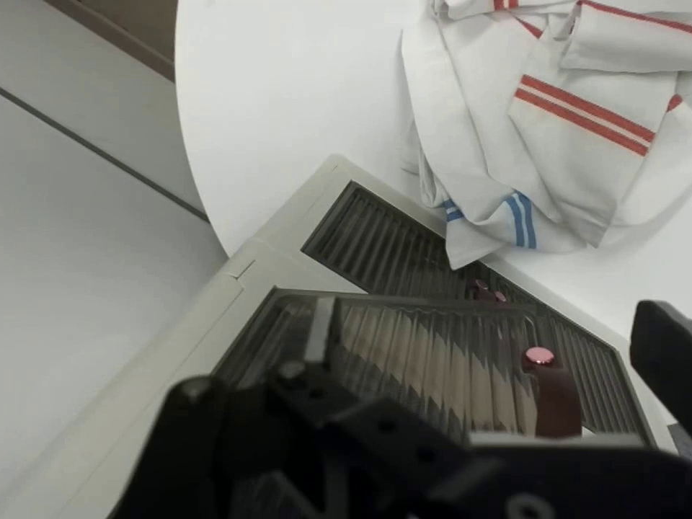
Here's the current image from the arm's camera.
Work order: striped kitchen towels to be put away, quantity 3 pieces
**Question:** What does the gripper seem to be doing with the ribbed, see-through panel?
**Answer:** opening or closing it

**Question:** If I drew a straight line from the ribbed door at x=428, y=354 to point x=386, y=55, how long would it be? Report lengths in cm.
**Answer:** 36 centimetres

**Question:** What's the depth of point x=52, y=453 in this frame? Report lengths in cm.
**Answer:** 24 centimetres

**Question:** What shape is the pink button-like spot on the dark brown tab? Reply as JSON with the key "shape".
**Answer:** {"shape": "round"}

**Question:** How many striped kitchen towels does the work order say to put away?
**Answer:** 3 pieces

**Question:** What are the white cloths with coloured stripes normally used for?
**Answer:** drying dishes or wiping

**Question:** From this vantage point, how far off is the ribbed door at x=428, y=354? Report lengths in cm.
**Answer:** 42 centimetres

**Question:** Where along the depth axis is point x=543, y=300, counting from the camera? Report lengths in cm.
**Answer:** 64 centimetres

